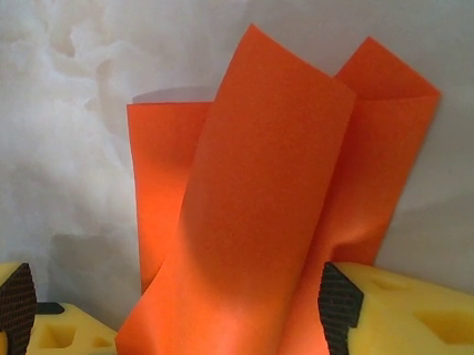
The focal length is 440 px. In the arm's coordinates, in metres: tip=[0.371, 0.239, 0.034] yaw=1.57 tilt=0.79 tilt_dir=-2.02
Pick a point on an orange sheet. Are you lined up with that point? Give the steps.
Orange sheet: at (205, 324)
Going straight down, the gripper lands at: (187, 278)
Gap right in the picture ≈ 0.005 m
Gap up in the picture ≈ -0.009 m
Picture right, in the arm's axes = (cos(yaw), sin(yaw)) = (cos(1.57), sin(1.57)) = (0.001, 1.000)
Picture up, in the arm's axes = (-sin(yaw), cos(yaw)) = (-1.000, 0.001)
Move = gap right · picture right + gap up · picture up = 0.005 · (0.001, 1.000) + (-0.009) · (-1.000, 0.001) = (0.009, 0.005) m
Target = tip + move = (0.371, 0.239) + (0.009, 0.005) = (0.380, 0.244) m
Length of the move = √(0.009² + 0.005²) = 0.010 m
Lined up (within 0.02 m)? 0.010 < 0.02, so yes
